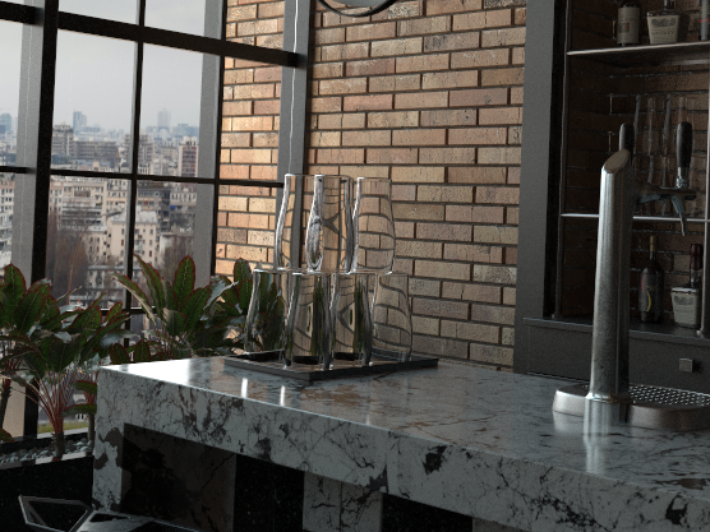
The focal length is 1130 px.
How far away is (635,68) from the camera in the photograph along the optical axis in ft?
13.6

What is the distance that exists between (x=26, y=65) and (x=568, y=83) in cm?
189

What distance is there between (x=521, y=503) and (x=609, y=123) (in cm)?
279

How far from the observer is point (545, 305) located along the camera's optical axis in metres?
3.95

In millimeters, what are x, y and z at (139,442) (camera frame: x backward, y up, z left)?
(-2364, -356, 436)

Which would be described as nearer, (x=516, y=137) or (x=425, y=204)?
(x=516, y=137)

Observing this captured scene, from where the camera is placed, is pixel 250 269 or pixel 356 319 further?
pixel 250 269

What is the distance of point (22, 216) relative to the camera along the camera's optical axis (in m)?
3.97

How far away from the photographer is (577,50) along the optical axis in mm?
3875

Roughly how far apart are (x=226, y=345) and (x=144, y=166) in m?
0.81

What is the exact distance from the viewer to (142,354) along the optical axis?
151 inches

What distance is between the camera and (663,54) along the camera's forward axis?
407cm

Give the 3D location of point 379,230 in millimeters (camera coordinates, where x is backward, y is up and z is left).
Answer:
(-2461, 78, -54)

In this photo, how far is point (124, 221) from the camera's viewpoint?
4.27m

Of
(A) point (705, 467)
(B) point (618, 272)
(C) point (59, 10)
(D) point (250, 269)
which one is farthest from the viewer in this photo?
(D) point (250, 269)

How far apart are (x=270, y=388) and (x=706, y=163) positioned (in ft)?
6.37

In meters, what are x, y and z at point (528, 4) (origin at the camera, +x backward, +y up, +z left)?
(-3.97, 0.93, -0.62)

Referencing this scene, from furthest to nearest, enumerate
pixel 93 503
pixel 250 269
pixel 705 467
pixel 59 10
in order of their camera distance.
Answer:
1. pixel 250 269
2. pixel 59 10
3. pixel 93 503
4. pixel 705 467

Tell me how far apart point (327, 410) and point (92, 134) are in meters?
2.45

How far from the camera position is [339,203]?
7.85ft

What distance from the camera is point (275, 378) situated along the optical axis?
2.32 metres

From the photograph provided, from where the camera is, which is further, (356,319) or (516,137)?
(516,137)

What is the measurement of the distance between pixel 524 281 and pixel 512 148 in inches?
18.9
